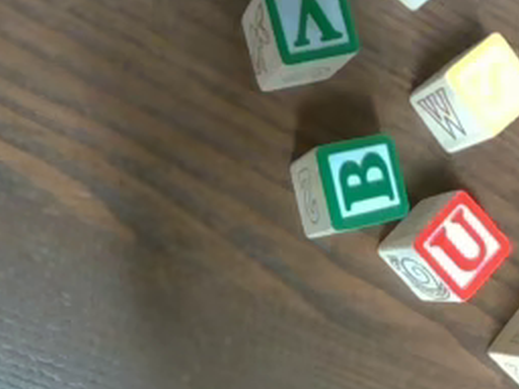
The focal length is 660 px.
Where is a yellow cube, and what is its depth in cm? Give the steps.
Pixel: (481, 92)
Edge pixels: (452, 63), (501, 130)
Apparent span = sqrt((501 - 452)^2 + (130 - 63)^2) = 83 px
Physical span ≈ 3.1 cm
Distance from the camera = focal length * physical span / apparent span = 660 * 3.1 / 83 = 24.7 cm
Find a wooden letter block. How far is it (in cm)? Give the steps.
Pixel: (301, 31)
Edge pixels: (249, 42), (351, 17)
Apparent span = sqrt((351 - 249)^2 + (42 - 17)^2) = 105 px
Physical span ≈ 3.8 cm
Distance from the camera = focal length * physical span / apparent span = 660 * 3.8 / 105 = 23.9 cm
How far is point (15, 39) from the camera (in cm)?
23.3
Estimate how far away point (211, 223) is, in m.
0.25
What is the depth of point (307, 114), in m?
0.26
